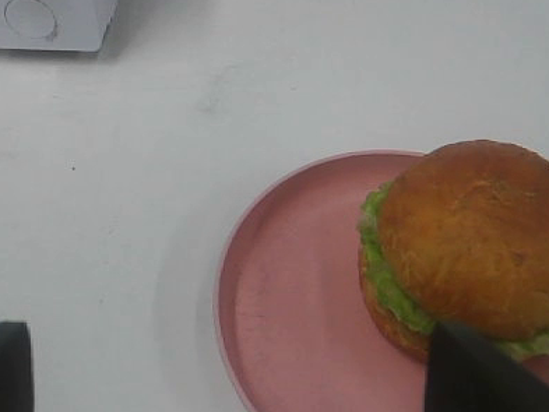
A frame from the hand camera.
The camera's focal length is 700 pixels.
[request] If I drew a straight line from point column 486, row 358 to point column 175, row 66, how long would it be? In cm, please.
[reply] 44.8cm
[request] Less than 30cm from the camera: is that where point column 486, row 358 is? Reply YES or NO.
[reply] YES
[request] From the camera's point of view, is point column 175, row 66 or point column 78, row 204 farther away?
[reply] point column 175, row 66
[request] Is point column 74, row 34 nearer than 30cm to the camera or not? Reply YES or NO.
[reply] NO
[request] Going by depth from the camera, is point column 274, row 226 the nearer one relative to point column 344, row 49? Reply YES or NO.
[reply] YES
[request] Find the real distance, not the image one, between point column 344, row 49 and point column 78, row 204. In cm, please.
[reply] 23.8cm
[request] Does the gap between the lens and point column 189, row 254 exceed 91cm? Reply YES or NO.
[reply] NO
